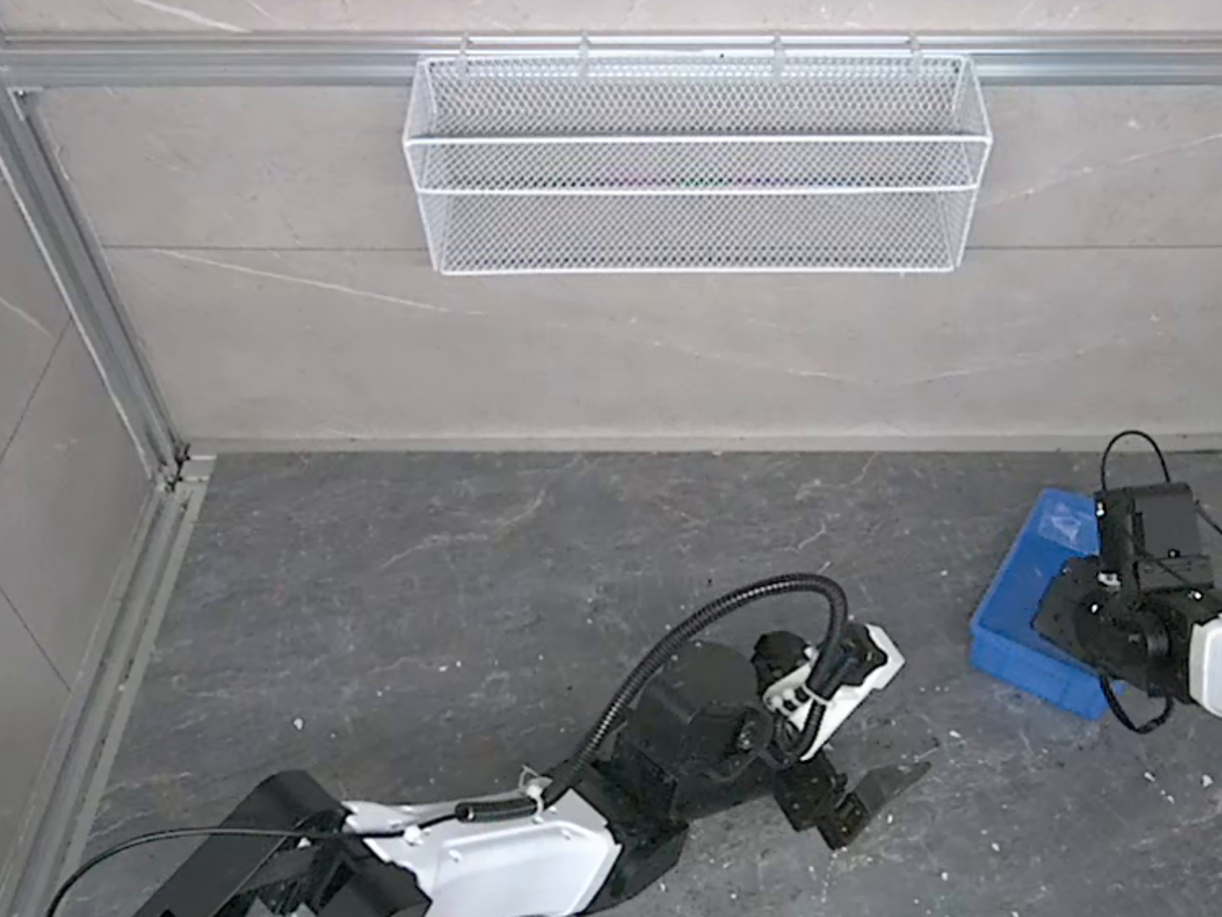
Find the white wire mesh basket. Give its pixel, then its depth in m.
(855, 182), 0.900 m
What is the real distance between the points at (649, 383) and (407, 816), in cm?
72.5
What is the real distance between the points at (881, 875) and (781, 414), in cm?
50.5
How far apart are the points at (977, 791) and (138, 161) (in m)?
0.889
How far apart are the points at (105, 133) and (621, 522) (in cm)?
56.3
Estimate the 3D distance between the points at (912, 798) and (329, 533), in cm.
60.8
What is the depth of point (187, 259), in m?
1.096
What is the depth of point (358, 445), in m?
1.259
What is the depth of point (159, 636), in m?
1.089
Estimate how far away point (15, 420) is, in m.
1.016
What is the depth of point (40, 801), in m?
1.035
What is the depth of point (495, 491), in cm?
120.8
